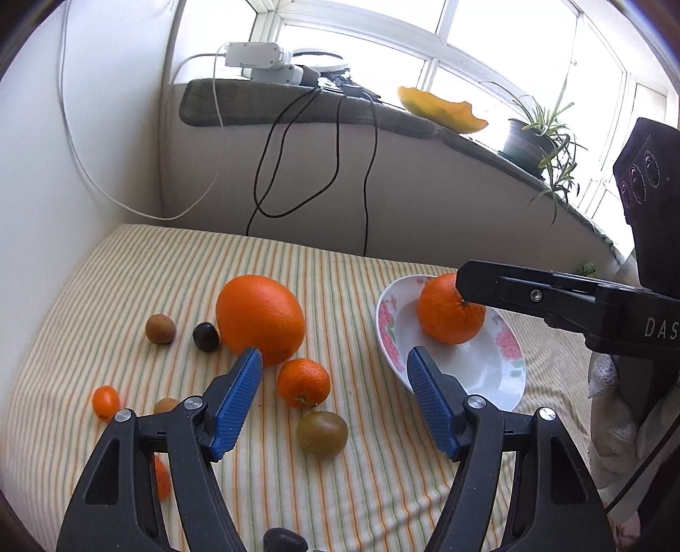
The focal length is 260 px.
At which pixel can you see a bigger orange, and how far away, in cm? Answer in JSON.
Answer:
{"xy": [260, 318], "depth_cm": 16.9}

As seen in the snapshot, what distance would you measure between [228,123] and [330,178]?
0.192m

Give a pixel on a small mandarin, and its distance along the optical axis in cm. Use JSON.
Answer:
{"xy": [303, 382], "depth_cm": 16.0}

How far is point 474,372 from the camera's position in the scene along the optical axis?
230 millimetres

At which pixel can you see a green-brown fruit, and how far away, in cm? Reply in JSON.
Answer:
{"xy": [321, 433], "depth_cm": 14.3}

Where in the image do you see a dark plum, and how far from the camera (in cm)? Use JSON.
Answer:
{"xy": [206, 336], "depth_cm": 18.4}

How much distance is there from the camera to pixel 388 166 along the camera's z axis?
39.8 cm

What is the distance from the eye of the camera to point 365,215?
459mm

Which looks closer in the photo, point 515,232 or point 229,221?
point 229,221

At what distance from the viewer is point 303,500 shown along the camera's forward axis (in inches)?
4.81

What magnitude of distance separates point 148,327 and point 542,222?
76.4 cm

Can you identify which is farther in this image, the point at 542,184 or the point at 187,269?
the point at 542,184

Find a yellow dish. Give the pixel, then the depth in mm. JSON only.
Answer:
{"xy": [442, 110], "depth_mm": 347}

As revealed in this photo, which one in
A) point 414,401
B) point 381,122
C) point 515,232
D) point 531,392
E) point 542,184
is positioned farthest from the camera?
point 515,232

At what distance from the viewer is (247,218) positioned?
428 millimetres

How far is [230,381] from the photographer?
3.39 inches

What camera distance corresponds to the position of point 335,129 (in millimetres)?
350

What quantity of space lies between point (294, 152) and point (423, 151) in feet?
0.699

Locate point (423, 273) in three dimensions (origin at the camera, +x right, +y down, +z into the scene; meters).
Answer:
(0.123, -0.013, 0.347)

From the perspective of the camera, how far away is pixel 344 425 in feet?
0.502

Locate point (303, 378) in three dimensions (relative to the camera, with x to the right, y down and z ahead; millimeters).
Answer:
(-20, 63, 161)

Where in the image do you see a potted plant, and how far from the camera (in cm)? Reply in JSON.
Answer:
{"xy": [539, 144], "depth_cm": 38.5}

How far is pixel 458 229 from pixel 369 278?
300 millimetres
